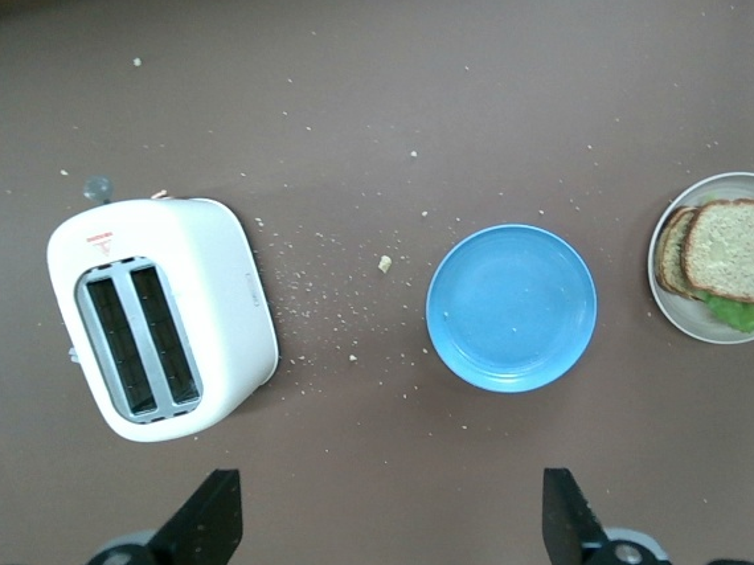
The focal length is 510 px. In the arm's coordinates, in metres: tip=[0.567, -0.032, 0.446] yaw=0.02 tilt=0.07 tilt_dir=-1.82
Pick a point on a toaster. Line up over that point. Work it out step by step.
Toaster: at (162, 301)
Spot straight below the gripper: (425, 278)
Offset right in the image ≈ -0.237 m
Offset up in the image ≈ 0.006 m (measured parallel to the ground, though from here the point appears below the landing spot)
Image right, in the arm's axes = (cos(yaw), sin(yaw)) = (cos(0.02), sin(0.02)) = (1.000, 0.020)
Image up, in the arm's axes = (-sin(yaw), cos(yaw)) = (-0.020, 1.000)
Move = offset right · image right + offset up · image up = -0.237 · (1.000, 0.020) + 0.006 · (-0.020, 1.000) = (-0.237, 0.001) m
New position = tip + move = (0.567, -0.032) + (-0.237, 0.001) = (0.330, -0.031) m
Length of the move = √((-0.237)² + 0.001²) = 0.237 m
Lined up before the move (within 0.02 m)? 0.237 ≥ 0.02, so no
